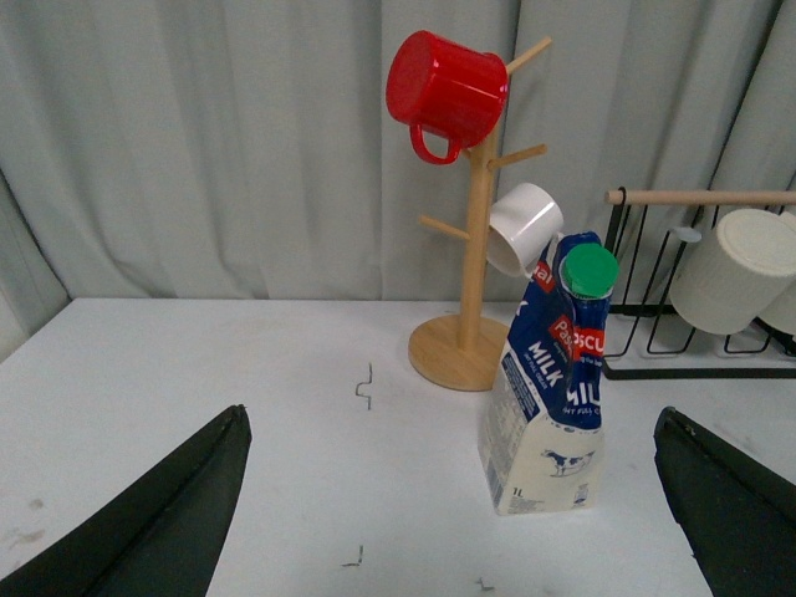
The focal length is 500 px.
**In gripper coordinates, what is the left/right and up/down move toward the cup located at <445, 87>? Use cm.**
2.6 centimetres to the right, 2.8 centimetres up

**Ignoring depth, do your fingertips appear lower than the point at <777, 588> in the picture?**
no

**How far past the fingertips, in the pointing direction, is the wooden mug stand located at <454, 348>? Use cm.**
35.9 centimetres

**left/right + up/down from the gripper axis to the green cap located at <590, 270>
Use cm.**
10.0 centimetres to the right, 5.3 centimetres down

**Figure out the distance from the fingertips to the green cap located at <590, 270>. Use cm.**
20.9 centimetres

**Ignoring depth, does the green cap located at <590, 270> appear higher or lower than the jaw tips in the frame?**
higher

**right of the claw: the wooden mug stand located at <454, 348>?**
yes

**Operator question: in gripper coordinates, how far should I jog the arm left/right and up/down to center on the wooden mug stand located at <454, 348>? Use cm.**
5.2 centimetres to the right, 23.5 centimetres down

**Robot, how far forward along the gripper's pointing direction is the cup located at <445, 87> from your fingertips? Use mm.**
307 millimetres

